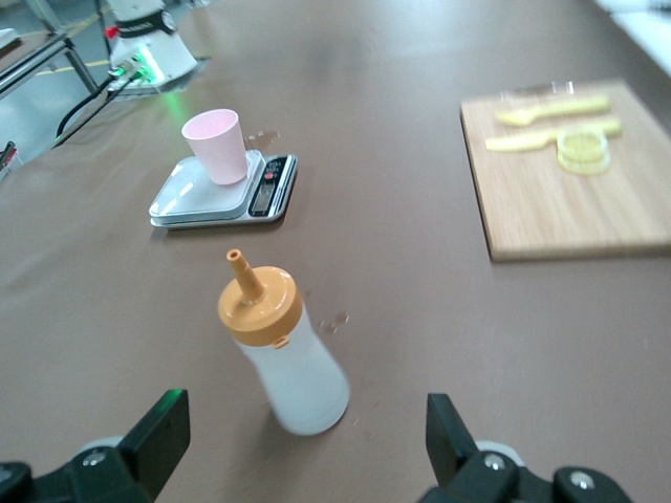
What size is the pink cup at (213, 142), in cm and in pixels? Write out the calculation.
True size ≈ 10.3 cm
Edges: (206, 111), (224, 183)
Size in pixels = √((224 - 206)² + (183 - 111)²) = 74 px
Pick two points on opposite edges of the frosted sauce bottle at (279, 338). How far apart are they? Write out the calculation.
True size ≈ 4.7 cm
Edges: (248, 357), (309, 322)
Size in pixels = √((309 - 248)² + (357 - 322)²) = 70 px
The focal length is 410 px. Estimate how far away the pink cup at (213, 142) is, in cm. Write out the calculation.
Depth = focal length · true size / size in pixels = 410 · 10.3 / 74 = 57.1 cm
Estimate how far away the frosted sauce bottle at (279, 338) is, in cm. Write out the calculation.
Depth = focal length · true size / size in pixels = 410 · 4.7 / 70 = 27.5 cm
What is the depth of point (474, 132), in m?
0.592
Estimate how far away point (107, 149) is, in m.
0.823
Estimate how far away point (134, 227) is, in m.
0.620
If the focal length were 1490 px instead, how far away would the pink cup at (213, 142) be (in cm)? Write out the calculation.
Depth = focal length · true size / size in pixels = 1490 · 10.3 / 74 = 207.4 cm
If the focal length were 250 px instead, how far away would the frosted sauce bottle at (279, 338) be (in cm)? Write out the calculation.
Depth = focal length · true size / size in pixels = 250 · 4.7 / 70 = 16.8 cm
